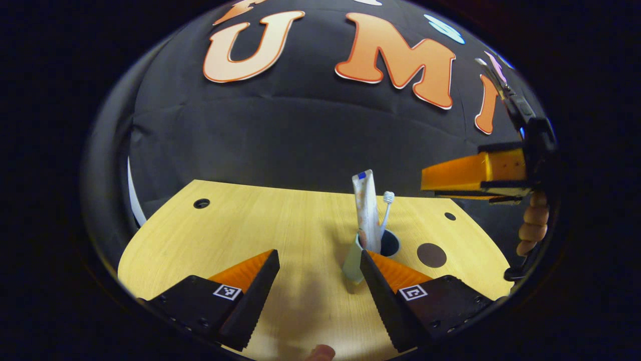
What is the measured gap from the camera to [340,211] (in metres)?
0.463

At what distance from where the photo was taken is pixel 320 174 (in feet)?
1.648

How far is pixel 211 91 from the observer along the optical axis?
1.000 ft

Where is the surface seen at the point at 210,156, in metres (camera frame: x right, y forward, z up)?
(-0.366, 0.437, 0.104)

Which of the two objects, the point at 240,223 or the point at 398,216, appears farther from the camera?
the point at 398,216

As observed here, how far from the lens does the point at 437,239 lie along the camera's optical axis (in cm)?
35.6

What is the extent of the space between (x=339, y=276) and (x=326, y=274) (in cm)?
2.6

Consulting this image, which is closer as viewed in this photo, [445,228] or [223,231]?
[223,231]

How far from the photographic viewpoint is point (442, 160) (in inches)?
17.67

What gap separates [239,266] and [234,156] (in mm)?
437

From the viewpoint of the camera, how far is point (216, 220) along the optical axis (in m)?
0.349

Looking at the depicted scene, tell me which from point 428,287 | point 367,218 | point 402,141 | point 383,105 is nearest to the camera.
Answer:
point 428,287

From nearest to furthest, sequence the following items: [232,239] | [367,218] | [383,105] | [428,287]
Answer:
[428,287] → [367,218] → [232,239] → [383,105]

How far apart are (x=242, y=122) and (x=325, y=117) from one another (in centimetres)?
23.0

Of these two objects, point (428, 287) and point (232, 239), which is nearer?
point (428, 287)

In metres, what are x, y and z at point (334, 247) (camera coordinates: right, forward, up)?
(0.034, 0.334, -0.163)

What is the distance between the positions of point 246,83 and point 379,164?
47.7 cm

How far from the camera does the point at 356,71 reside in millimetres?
297

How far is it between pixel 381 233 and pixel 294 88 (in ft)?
1.359

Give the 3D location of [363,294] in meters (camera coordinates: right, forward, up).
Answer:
(0.081, 0.222, -0.232)

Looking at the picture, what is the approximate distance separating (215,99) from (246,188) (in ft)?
1.148

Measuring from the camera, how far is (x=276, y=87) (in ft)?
1.073

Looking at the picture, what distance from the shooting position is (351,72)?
299 millimetres
